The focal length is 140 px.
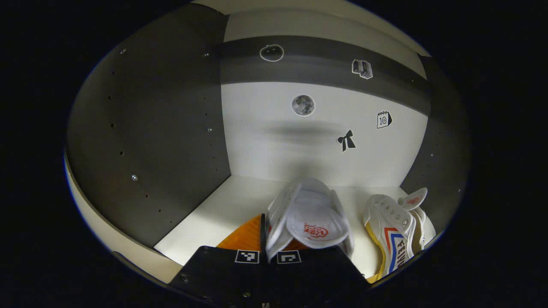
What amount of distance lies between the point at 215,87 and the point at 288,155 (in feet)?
0.799

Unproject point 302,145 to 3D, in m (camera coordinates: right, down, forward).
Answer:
(0.067, -0.026, 0.298)

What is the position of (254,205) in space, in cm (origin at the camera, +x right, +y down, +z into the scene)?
(-3.6, 11.1, 24.8)

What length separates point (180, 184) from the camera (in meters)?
0.183

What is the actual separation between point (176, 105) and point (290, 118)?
8.63 inches

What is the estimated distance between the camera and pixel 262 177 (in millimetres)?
359

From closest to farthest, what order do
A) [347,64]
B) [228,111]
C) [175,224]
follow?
[175,224] → [347,64] → [228,111]

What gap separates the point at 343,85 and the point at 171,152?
0.335m

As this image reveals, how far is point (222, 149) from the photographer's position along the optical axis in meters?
0.321

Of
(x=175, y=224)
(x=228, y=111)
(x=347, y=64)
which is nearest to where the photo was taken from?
(x=175, y=224)

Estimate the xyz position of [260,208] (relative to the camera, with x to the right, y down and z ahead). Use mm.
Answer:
(-23, 114, 238)

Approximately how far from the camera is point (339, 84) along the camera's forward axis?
0.215 meters

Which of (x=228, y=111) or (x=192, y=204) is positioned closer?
(x=192, y=204)

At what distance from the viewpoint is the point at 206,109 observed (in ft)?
0.768

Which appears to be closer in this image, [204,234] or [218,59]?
[204,234]

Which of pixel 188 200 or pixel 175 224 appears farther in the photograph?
pixel 188 200

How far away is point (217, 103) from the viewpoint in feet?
0.883

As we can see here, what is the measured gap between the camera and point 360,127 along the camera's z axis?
24.6cm

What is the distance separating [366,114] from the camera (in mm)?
230

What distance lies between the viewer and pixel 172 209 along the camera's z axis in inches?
6.02

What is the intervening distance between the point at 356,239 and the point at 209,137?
357mm

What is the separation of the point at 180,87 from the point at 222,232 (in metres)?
0.263

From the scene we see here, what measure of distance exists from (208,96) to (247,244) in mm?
280
